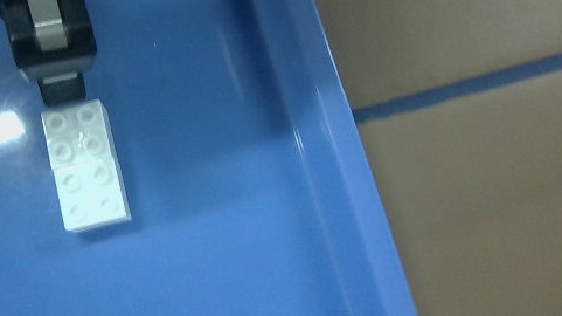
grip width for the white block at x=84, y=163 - 32 millimeters
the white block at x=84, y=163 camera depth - 279 millimeters
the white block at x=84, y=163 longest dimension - 64 millimeters
